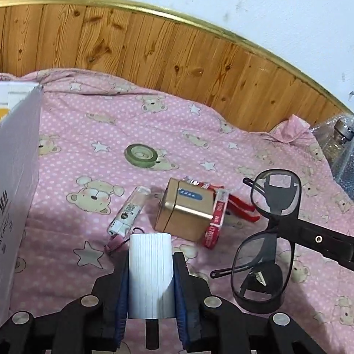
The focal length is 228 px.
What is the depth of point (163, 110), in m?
0.436
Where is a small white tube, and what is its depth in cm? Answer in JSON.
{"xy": [130, 211], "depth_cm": 24.8}
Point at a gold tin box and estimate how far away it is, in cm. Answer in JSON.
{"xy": [184, 213], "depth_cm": 22.5}
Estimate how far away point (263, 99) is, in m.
0.498
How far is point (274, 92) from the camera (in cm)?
48.3
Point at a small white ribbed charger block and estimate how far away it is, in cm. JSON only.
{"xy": [151, 274], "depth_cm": 10.0}
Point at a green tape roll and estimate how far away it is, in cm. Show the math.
Position in the image: (141, 155)
Edges: (125, 150), (157, 162)
Size in pixels = √((157 − 125)² + (162 − 150)²) = 34 px
True size ≈ 5.1 cm
Depth = focal length × true size ÷ size in pixels = 228 × 5.1 ÷ 34 = 34.2 cm
